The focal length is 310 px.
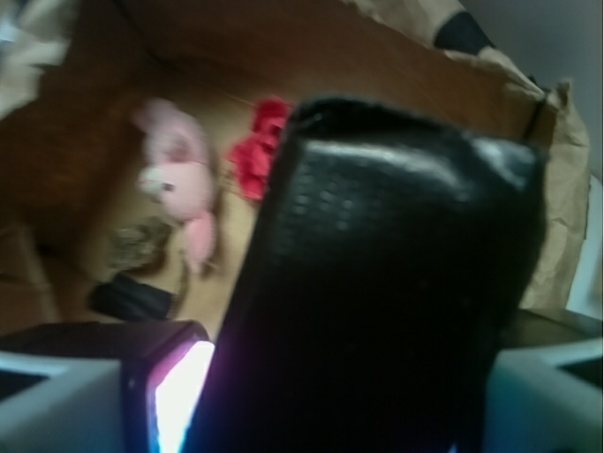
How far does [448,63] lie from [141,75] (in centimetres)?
20.4

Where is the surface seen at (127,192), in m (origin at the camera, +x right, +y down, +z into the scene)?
(-0.109, -0.026, 0.210)

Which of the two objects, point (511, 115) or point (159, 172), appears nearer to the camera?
point (511, 115)

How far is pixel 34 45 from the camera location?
0.11m

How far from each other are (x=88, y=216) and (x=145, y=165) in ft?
0.18

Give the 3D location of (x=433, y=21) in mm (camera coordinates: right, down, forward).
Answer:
(46, -65, 91)

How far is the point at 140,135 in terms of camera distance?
21.4 centimetres

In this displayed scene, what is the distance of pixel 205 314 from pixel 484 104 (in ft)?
0.59

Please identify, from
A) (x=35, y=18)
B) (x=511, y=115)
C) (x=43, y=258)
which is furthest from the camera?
(x=43, y=258)

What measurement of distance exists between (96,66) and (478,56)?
0.20 meters

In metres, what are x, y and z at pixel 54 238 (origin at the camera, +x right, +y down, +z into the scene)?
(-0.161, 0.005, 0.207)

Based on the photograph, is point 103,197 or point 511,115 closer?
point 511,115

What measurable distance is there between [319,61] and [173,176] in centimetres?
10.9

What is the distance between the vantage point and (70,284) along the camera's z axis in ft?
0.67

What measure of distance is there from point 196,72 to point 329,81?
96 mm

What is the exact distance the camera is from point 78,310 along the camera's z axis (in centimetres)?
20.1

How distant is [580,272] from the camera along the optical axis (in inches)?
7.20

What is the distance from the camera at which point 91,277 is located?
0.668 ft

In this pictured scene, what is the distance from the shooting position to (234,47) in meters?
0.20

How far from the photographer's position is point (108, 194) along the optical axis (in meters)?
0.21

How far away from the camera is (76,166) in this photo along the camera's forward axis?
0.20 meters

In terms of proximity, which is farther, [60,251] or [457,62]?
[60,251]

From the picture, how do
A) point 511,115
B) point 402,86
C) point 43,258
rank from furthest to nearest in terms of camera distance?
point 43,258 → point 402,86 → point 511,115
